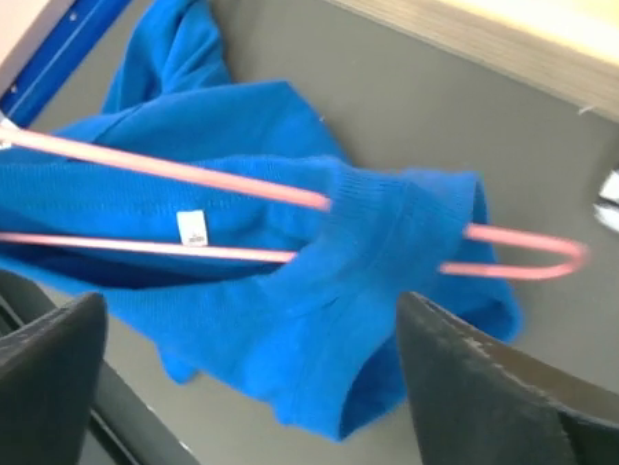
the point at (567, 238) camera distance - 30 cm
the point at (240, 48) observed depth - 41 cm
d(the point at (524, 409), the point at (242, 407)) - 27 cm
